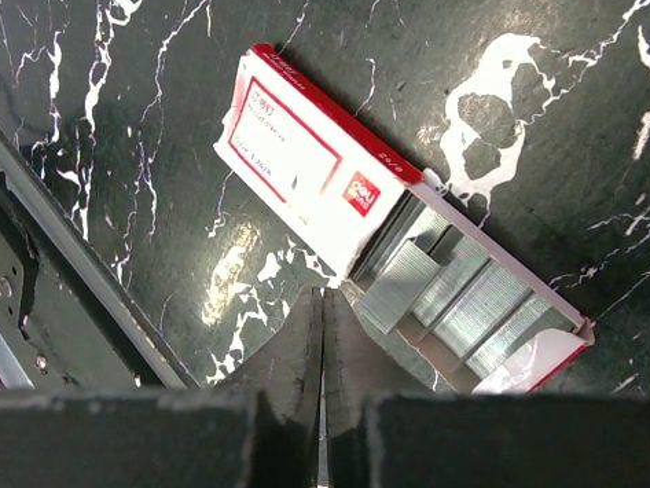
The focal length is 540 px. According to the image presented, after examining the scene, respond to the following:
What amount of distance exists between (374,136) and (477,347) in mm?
66

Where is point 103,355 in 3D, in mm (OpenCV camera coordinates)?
(-126, 63, 308)

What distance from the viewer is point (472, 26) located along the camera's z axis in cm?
13.1

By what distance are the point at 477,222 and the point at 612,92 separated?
0.149ft

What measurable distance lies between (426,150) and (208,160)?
9.4 centimetres

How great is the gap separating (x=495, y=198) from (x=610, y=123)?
0.03 m

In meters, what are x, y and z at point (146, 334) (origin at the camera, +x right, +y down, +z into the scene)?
(-0.093, 0.047, 0.282)

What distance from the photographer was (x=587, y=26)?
0.377 feet

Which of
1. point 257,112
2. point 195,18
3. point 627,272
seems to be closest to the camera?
point 627,272

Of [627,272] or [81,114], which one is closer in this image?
[627,272]

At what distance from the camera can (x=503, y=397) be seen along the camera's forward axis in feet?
0.11

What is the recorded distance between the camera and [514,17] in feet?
0.41

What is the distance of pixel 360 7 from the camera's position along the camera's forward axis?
0.486 ft

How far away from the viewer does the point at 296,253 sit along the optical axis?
19.1 cm

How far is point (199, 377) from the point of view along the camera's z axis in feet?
0.83

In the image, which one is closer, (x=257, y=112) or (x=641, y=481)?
(x=641, y=481)

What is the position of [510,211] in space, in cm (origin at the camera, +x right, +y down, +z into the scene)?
(4.8, -0.9, 13.8)

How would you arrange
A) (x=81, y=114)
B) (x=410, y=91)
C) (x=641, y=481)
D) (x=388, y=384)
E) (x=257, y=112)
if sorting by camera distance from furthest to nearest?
1. (x=81, y=114)
2. (x=257, y=112)
3. (x=410, y=91)
4. (x=388, y=384)
5. (x=641, y=481)

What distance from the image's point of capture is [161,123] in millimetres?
219

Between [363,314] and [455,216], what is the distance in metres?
0.04

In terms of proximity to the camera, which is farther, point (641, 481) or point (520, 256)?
point (520, 256)

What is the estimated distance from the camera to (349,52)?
0.507 ft
